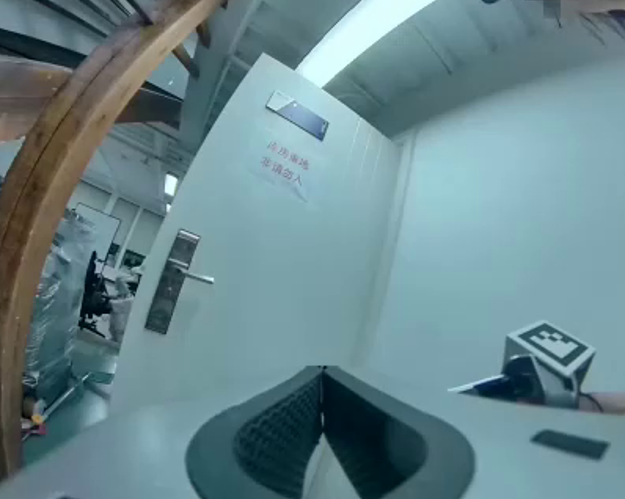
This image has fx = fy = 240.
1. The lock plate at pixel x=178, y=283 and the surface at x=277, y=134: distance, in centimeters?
Estimated: 69.3 centimeters.
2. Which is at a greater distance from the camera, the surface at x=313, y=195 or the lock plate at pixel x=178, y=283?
Looks like the surface at x=313, y=195.
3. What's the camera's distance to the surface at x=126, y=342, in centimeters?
It's about 63.3 centimeters away.
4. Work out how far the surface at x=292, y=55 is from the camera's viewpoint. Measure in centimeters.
145.5 centimeters.
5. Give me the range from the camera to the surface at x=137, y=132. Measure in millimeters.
That's 2809 millimeters.
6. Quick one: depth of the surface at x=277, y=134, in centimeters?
Close to 92.6 centimeters.
